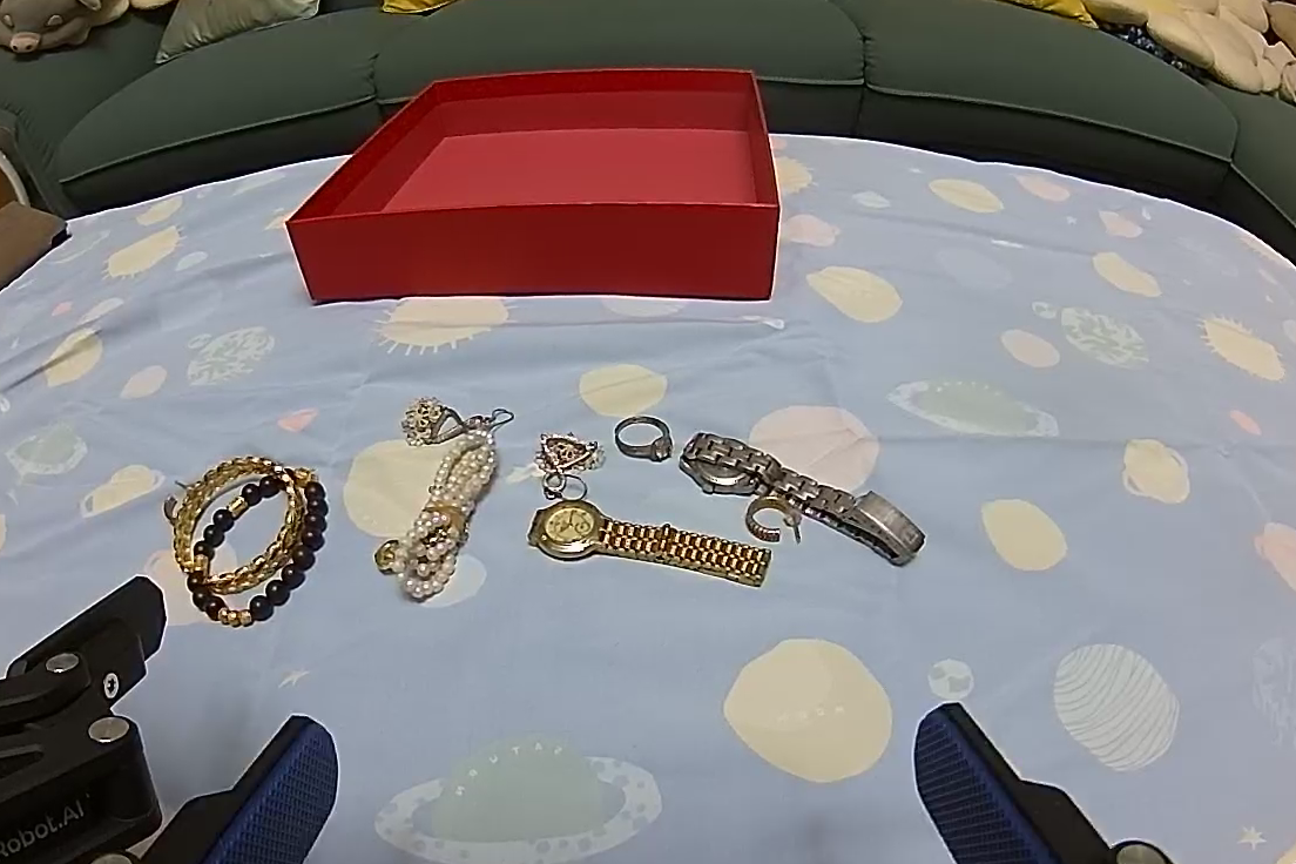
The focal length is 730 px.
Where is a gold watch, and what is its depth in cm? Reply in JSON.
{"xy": [569, 530], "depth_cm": 23.9}
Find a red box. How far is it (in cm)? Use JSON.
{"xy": [531, 180], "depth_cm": 43.2}
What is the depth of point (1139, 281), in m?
0.342
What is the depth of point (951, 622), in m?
0.208
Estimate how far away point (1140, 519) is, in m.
0.228
